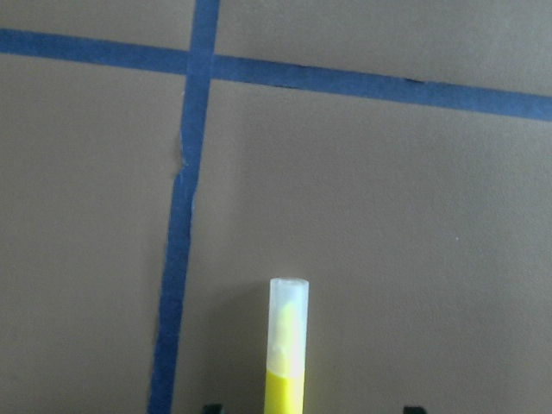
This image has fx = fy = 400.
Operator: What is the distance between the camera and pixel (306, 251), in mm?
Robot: 168 millimetres
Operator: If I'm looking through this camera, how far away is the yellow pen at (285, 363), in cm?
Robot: 15.4 centimetres
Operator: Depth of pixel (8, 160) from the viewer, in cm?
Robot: 16.5 centimetres
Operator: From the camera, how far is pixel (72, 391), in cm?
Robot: 16.7 centimetres
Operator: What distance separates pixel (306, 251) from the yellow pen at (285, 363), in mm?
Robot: 45 millimetres
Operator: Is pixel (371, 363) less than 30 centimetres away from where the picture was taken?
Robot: Yes
